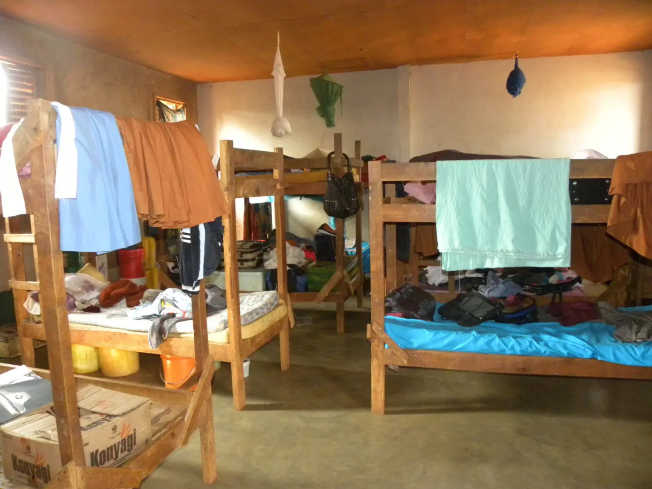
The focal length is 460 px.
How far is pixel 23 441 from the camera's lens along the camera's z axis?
188 centimetres

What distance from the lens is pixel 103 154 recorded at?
1.81m

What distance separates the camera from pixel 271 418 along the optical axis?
126 inches

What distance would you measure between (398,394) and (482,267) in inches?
47.9

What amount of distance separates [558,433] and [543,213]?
1.39m

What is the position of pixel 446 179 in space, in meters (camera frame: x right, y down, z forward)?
(0.75, -0.40, 2.90)

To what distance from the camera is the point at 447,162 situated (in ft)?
9.48

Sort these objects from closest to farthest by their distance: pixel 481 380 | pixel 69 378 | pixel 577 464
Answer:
1. pixel 69 378
2. pixel 577 464
3. pixel 481 380

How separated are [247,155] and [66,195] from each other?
1915 mm

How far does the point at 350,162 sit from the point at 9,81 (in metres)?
3.78

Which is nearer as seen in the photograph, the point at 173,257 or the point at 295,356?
the point at 295,356

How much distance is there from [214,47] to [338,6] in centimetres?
218

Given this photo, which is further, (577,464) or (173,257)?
(173,257)

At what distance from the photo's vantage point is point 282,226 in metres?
3.99

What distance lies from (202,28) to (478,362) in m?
4.52

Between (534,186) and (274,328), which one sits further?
(274,328)

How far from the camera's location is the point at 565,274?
5379 millimetres

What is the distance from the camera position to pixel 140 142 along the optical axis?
6.40 feet

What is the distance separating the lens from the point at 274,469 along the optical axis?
262 cm

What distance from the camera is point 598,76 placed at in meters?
6.82

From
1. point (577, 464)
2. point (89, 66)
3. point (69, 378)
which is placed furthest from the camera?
point (89, 66)

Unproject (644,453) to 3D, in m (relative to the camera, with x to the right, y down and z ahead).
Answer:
(1.84, 1.21, 2.68)

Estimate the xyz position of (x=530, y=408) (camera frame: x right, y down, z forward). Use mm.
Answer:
(1434, 1145, 3250)
